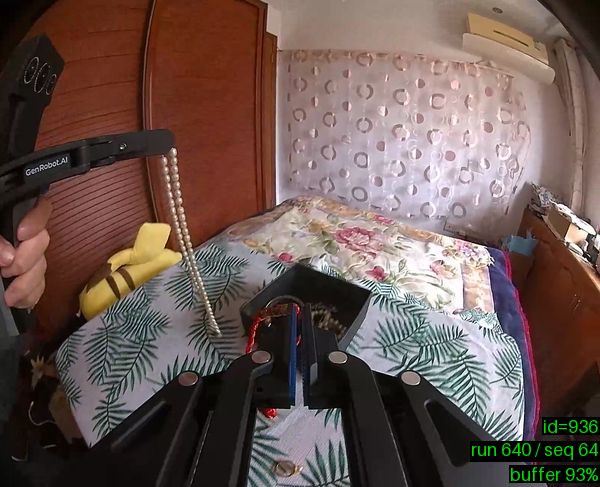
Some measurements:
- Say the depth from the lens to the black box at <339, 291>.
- 0.33 m.
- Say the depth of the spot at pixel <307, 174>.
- 2.27 m.
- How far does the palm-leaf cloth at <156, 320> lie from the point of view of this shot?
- 0.31 m.
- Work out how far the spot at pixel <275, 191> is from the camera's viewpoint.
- 2.48 m.
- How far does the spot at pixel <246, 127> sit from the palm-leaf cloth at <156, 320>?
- 1.16 m.
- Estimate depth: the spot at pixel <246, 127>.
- 1.17 m.
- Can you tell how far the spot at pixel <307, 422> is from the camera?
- 0.19 m.
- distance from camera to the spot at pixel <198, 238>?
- 1.10 m.
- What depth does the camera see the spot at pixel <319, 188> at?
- 2.27 m.
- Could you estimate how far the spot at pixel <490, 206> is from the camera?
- 1.48 m.
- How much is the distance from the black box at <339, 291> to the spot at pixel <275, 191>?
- 2.27 m.
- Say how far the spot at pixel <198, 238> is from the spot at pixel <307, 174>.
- 1.47 m.
